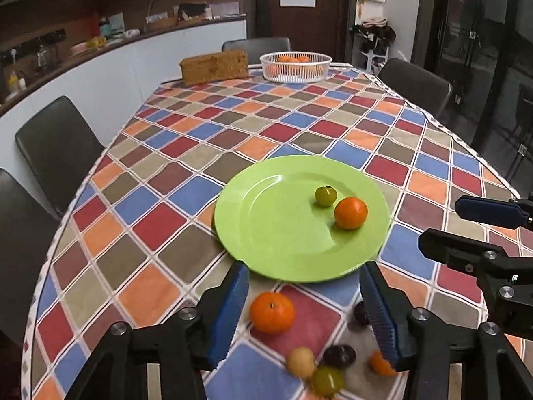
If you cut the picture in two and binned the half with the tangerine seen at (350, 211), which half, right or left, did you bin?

right

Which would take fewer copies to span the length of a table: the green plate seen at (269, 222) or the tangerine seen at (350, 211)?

the green plate

